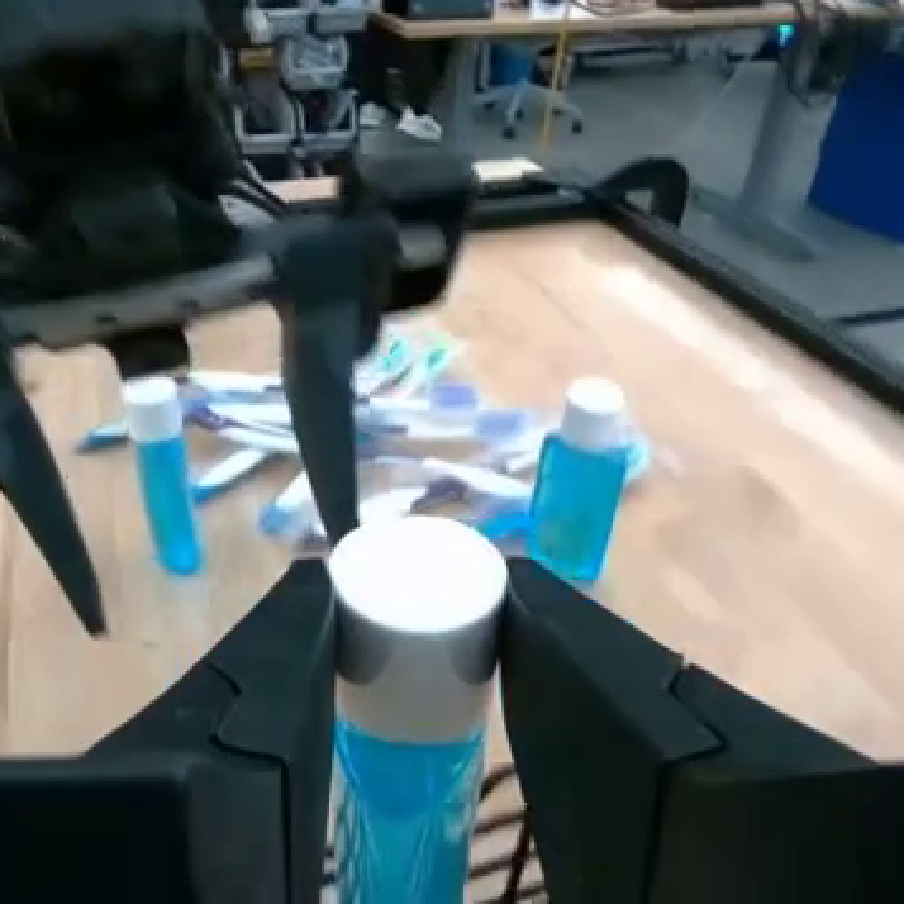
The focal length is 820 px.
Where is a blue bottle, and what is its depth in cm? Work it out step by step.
Location: (586, 449)
Edges: (540, 471), (622, 489)
Span in the image = sqrt((622 - 540)**2 + (489 - 471)**2) = 84 px
True span ~ 3.4 cm
Depth = focal length * true span / span in the image = 820 * 3.4 / 84 = 33.2 cm
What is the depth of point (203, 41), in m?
0.17
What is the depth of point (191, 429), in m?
0.46
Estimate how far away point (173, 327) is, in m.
0.23
